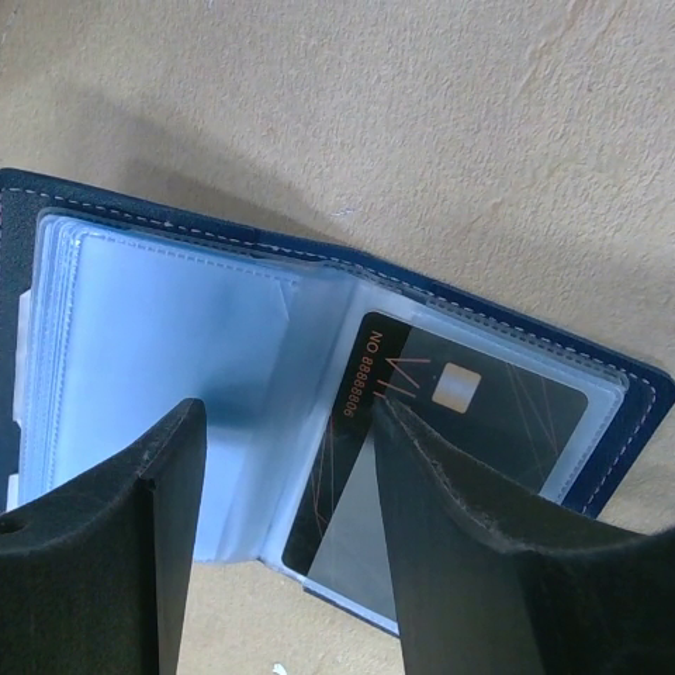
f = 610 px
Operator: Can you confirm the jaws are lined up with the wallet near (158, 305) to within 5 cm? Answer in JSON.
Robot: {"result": true}
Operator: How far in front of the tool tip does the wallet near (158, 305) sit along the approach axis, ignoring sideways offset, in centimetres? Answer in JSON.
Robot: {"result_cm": 1.4}
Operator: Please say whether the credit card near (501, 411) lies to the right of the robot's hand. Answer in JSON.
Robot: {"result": true}
